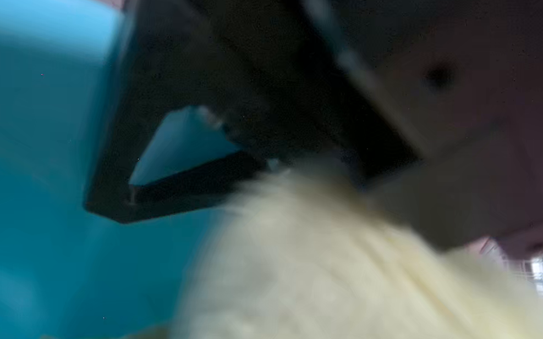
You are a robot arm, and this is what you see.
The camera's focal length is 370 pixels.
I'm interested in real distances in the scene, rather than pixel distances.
A straight line from the point at (174,57) to the point at (164,211) would be four centimetres long.
Taking depth into account, the point at (5,56) and the point at (154,192) are four centimetres apart.
The camera is separated from the point at (126,146) by seven centimetres.
